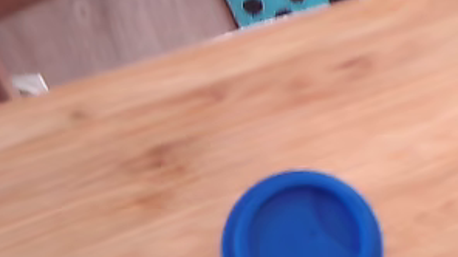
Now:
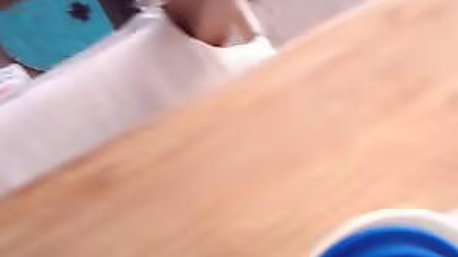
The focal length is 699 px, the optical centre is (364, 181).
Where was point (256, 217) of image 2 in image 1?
out of view
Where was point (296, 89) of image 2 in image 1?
out of view
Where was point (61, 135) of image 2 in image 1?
hidden
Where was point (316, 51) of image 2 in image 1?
out of view
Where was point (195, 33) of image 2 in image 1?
out of view
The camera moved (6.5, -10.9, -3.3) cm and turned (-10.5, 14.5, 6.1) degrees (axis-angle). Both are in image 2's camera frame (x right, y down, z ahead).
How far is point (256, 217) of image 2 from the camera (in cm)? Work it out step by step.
Same point in image 1: out of view, so can't triangulate
Depth ≈ 28.0 cm
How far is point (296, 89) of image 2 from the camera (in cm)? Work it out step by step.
Same point in image 1: out of view, so can't triangulate
Depth ≈ 29.8 cm
